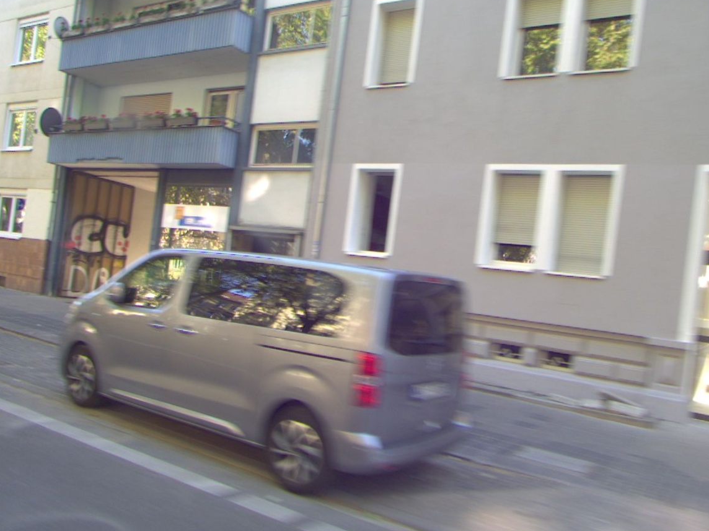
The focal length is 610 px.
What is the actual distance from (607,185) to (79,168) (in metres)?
15.1

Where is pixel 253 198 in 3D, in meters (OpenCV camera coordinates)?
(-2.36, -1.52, 14.76)

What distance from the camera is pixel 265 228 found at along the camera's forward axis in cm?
1443

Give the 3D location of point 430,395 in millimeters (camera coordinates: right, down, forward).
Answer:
(664, 1092, 5233)

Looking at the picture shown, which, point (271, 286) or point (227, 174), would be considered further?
point (227, 174)

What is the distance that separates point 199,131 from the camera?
15170 millimetres

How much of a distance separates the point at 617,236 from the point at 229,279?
6708mm

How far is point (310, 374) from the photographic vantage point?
16.1 feet

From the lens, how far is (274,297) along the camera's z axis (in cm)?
534

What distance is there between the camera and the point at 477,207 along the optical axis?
11122mm

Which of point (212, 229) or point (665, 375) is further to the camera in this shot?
point (212, 229)

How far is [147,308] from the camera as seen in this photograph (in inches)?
248

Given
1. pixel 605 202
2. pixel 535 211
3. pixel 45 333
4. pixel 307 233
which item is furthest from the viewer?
pixel 307 233

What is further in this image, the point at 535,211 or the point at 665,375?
the point at 535,211

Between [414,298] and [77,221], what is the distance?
17124mm

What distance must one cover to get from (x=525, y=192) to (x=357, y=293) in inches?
279

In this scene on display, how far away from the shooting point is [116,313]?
6598 mm

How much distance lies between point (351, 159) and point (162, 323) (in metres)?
7.52

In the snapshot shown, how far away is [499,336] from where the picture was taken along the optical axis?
10720 mm

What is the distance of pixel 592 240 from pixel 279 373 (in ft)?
23.2

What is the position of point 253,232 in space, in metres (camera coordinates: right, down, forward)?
(-2.30, -0.72, 14.29)

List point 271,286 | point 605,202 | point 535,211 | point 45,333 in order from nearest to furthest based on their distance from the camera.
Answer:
point 271,286 → point 605,202 → point 535,211 → point 45,333

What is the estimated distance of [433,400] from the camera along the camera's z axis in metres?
5.18
